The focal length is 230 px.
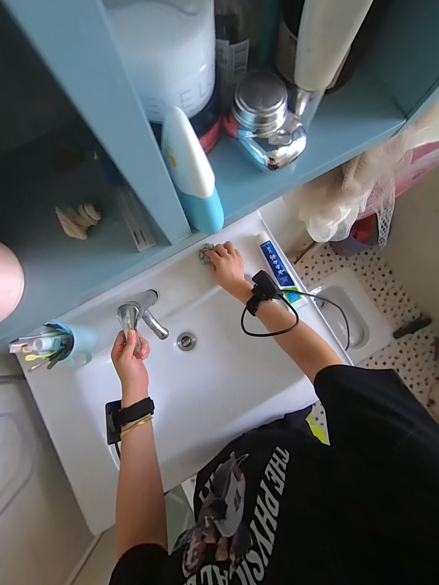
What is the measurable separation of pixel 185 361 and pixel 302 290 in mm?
406

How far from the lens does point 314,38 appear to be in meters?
0.131

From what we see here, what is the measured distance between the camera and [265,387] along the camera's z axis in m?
0.590

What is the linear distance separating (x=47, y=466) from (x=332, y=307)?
4.634 feet

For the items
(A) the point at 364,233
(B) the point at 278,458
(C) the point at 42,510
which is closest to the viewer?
(B) the point at 278,458

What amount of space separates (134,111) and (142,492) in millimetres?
474

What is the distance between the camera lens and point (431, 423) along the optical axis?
0.242 metres

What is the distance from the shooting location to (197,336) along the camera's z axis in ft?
2.382

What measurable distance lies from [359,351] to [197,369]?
1137mm

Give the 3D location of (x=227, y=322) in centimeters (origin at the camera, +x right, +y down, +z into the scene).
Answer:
(2.5, 9.2, 69.4)

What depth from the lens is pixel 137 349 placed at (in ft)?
1.499

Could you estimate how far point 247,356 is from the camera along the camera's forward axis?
0.645 metres

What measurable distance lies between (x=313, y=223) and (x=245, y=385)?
45.1cm

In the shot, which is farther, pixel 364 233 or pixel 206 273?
pixel 364 233

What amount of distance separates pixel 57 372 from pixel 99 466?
0.246 m

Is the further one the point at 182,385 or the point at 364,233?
the point at 364,233

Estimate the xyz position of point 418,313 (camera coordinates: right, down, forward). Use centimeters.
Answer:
(112.2, 12.0, 129.2)

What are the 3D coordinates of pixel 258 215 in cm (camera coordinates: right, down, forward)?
(10.1, -20.2, 59.8)

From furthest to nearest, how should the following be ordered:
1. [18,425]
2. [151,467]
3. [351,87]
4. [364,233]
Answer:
[364,233], [18,425], [151,467], [351,87]

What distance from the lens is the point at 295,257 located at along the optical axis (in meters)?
1.361

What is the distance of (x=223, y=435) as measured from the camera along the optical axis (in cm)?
57.1

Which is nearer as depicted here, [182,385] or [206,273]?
[206,273]

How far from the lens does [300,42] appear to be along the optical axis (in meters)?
0.135
